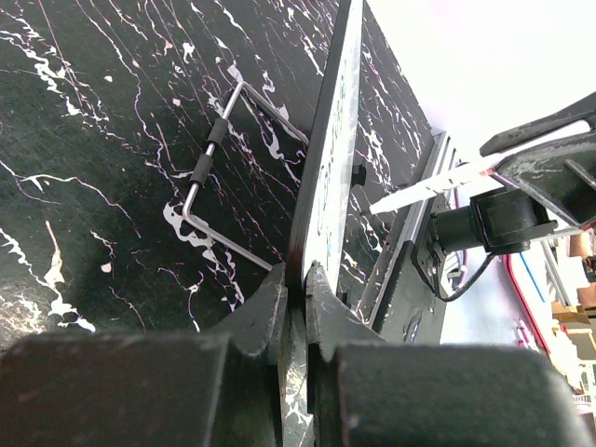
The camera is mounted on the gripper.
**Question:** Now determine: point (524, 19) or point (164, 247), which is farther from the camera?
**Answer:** point (524, 19)

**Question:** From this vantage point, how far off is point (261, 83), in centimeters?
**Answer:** around 35.8cm

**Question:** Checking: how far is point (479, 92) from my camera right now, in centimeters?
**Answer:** around 69.1cm

